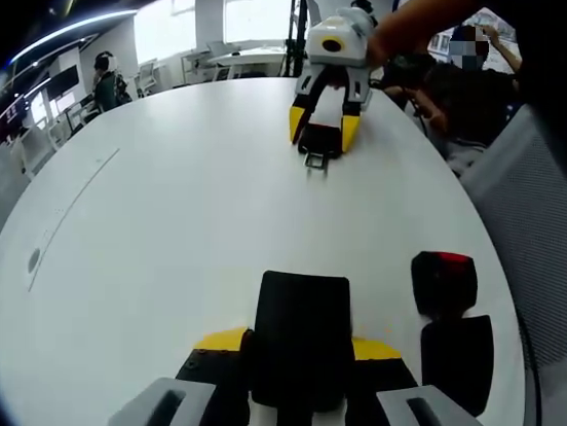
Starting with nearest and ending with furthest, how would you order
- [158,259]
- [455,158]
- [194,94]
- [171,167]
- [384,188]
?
1. [158,259]
2. [384,188]
3. [171,167]
4. [194,94]
5. [455,158]

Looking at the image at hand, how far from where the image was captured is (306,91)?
257 millimetres

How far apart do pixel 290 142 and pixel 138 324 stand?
0.261 metres

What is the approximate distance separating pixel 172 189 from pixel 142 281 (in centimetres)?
10.8

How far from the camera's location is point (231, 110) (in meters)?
0.371

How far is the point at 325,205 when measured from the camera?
0.196m

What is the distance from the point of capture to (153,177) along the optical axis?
0.763 feet

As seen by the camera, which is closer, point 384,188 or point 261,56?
point 384,188

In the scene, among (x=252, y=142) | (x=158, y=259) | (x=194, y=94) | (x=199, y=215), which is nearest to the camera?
(x=158, y=259)

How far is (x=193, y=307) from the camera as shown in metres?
0.131

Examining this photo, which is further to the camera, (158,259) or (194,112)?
(194,112)

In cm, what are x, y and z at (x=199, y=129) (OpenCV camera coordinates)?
(-13.6, -13.8, 31.7)

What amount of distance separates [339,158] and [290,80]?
1.473 ft

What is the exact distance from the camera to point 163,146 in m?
0.287

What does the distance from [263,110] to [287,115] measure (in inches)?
1.95

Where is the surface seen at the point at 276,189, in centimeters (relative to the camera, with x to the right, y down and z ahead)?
(-0.7, -2.2, 21.0)

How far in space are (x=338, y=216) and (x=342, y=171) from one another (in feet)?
0.229

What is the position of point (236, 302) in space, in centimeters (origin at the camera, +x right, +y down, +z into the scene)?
(-3.2, 5.9, 13.5)

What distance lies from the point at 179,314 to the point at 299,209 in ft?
0.430

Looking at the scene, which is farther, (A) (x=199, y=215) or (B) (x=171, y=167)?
(B) (x=171, y=167)

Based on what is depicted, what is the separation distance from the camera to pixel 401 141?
0.981ft

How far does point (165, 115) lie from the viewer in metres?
0.392

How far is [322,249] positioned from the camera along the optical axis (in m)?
0.164
